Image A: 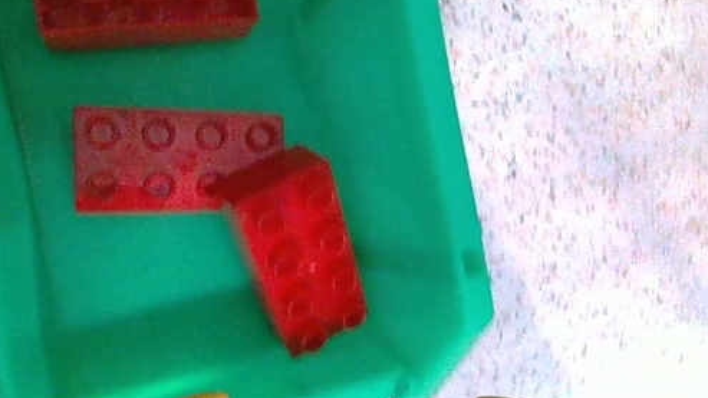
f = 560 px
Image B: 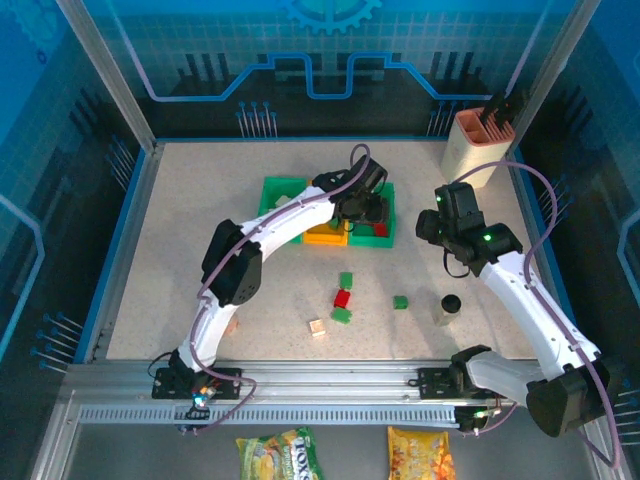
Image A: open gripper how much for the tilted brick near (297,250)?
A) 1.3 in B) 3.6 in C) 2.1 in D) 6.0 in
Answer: A) 1.3 in
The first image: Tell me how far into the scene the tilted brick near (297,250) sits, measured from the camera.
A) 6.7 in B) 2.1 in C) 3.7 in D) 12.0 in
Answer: A) 6.7 in
